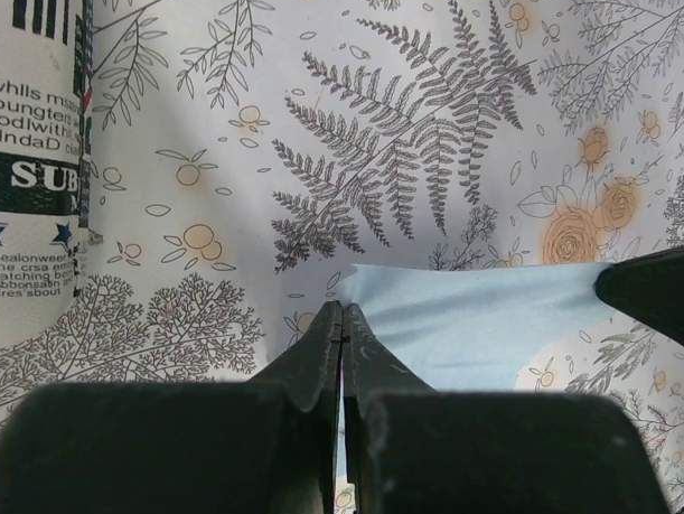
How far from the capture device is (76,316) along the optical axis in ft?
0.53

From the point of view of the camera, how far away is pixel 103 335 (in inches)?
6.57

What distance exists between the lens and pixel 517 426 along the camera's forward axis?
0.104ft

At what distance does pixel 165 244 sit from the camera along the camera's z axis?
170 millimetres

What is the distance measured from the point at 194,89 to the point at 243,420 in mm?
160

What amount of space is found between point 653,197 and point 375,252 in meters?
0.18

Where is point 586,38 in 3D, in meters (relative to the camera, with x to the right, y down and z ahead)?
(0.127, -0.114, 0.224)

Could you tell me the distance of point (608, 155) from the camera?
24.1cm

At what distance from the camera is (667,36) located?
243 mm

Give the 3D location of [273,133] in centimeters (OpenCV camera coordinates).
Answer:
(-2.8, -5.0, 17.7)

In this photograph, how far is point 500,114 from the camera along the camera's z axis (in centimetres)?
21.3

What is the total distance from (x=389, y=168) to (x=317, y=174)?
0.111 feet

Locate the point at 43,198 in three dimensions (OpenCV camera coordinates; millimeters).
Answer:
(-85, -16, 123)

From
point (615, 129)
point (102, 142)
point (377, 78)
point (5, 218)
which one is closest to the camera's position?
point (5, 218)

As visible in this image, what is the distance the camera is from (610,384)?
0.883 ft

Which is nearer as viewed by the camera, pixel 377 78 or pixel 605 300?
pixel 605 300

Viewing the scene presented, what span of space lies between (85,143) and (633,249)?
0.28 m

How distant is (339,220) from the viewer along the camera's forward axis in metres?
0.19

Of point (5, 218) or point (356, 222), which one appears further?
point (356, 222)

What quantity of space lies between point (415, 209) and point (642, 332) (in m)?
0.18

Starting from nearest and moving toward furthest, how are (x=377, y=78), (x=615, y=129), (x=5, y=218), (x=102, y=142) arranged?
(x=5, y=218) → (x=102, y=142) → (x=377, y=78) → (x=615, y=129)

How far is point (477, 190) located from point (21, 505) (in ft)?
0.69

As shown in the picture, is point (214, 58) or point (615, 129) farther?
point (615, 129)
